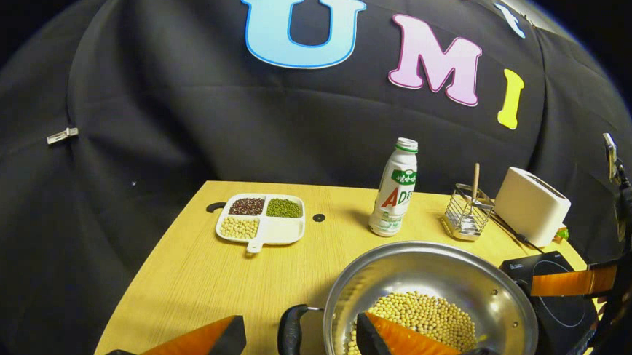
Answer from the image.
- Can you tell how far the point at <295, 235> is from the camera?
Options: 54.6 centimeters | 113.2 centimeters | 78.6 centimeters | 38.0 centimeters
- 38.0 centimeters
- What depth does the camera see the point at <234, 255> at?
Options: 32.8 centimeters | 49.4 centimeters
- 32.8 centimeters
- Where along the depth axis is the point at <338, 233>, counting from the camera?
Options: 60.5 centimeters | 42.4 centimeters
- 42.4 centimeters
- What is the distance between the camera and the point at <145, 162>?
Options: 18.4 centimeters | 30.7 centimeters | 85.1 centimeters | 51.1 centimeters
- 51.1 centimeters
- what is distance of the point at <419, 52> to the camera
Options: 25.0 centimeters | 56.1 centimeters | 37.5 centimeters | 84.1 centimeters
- 56.1 centimeters
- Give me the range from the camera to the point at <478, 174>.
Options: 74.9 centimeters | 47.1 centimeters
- 47.1 centimeters
